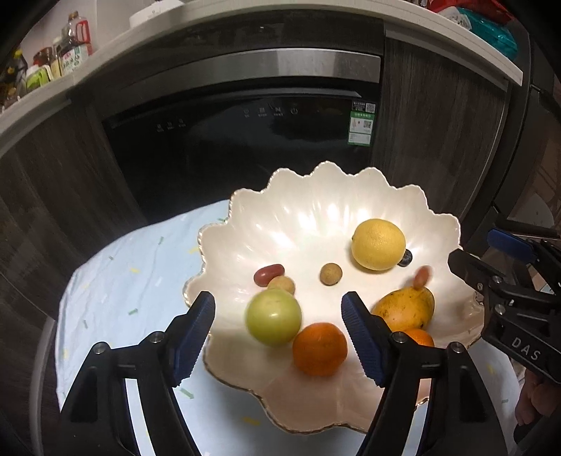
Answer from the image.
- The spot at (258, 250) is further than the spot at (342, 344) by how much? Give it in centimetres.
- 9.0 cm
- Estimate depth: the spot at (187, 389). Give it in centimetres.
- 15.7 cm
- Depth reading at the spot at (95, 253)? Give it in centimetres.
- 40.6 cm
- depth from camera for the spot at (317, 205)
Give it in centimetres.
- 26.7 cm
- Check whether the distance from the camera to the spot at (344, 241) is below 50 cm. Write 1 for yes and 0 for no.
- 1
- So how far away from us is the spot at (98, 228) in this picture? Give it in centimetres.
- 41.7 cm
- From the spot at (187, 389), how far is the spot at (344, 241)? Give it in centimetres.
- 24.2 cm
